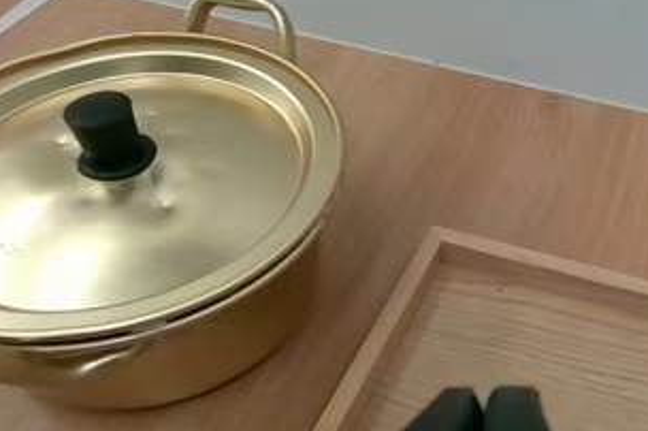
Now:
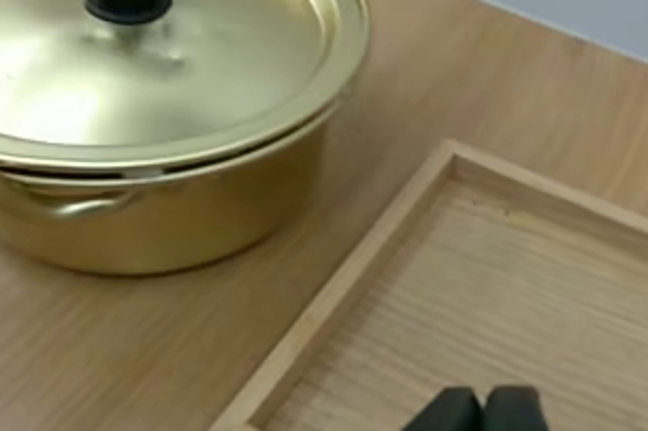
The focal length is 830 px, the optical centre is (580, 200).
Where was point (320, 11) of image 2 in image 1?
[296, 129]
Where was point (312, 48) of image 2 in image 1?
[292, 169]
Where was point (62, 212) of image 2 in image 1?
[81, 371]
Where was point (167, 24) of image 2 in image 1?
[155, 172]
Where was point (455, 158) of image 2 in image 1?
[443, 245]
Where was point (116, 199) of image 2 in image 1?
[128, 350]
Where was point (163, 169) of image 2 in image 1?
[166, 320]
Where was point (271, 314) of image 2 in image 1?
[290, 424]
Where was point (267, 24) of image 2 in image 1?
[247, 152]
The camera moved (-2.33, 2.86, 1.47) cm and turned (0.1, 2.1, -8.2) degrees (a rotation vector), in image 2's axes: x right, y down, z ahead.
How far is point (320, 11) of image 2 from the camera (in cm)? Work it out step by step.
Same point in image 1: (296, 129)
Lens distortion: small
Corrected for the turn = (296, 129) rotated by (-0.1, -2.1, 8.2) degrees = (275, 87)
Disparity in y = 87 - 11 = 76 px
Pixels from centre = 87 - 200 = -113 px
Depth = (focal length * move down - pixels from centre * move ahead) / disparity = (830 * 2.86 - (-113) * 1.47) / 76 = (2373.8 - (-166.11)) / 76 = 2539.91 / 76 = 33.4 cm
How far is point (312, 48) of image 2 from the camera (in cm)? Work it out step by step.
Same point in image 1: (292, 169)
Lens distortion: small
Corrected for the turn = (292, 169) rotated by (-0.1, -2.1, 8.2) degrees = (265, 127)
Disparity in y = 127 - 48 = 79 px
Pixels from centre = 127 - 200 = -73 px
Depth = (focal length * move down - pixels from centre * move ahead) / disparity = (830 * 2.86 - (-73) * 1.47) / 79 = (2373.8 - (-107.31)) / 79 = 2481.11 / 79 = 31.4 cm
